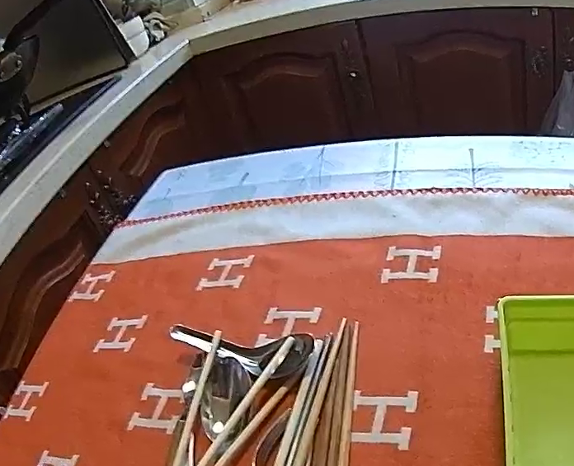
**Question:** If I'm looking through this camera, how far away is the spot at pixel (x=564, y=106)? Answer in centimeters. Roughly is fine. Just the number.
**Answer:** 88

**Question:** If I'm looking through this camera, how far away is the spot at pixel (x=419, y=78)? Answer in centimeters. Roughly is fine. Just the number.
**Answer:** 97

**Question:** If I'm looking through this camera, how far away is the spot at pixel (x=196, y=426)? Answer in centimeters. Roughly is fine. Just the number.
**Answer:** 35

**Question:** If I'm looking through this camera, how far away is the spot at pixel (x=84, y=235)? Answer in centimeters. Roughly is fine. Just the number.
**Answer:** 74

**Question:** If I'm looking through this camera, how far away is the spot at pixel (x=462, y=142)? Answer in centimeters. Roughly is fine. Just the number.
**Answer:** 57

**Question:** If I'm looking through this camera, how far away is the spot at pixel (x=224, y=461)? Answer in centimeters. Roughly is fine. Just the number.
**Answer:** 30

